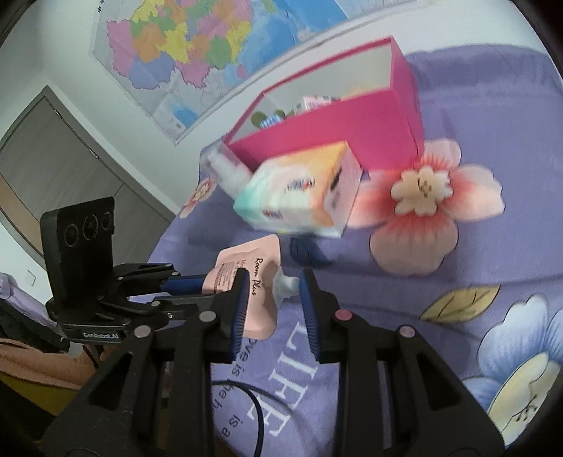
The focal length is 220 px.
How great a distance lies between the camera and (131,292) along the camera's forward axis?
17.1 cm

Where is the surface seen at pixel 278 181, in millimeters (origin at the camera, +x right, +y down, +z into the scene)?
(6, -40, 219)

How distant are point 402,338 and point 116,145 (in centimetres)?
161.3

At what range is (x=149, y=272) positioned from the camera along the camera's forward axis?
189 millimetres

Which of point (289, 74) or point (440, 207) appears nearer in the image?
point (440, 207)

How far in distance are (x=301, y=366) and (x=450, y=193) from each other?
0.190 meters

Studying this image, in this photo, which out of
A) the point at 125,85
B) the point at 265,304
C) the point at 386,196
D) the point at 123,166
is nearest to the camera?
the point at 265,304

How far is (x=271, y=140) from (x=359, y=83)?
0.191m

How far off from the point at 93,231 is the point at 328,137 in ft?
0.810

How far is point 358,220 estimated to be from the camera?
0.651ft

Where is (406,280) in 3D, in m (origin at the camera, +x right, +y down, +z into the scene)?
(0.096, 0.043, 0.130)

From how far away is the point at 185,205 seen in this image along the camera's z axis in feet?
1.974

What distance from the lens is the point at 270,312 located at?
129 millimetres

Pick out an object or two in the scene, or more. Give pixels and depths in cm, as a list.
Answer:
- pouch (248,257): 15.5 cm

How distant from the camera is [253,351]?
17.7cm

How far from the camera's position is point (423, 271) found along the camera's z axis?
0.124 metres

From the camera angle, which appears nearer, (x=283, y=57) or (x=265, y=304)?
(x=265, y=304)

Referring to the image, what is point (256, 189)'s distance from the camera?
24.3 cm
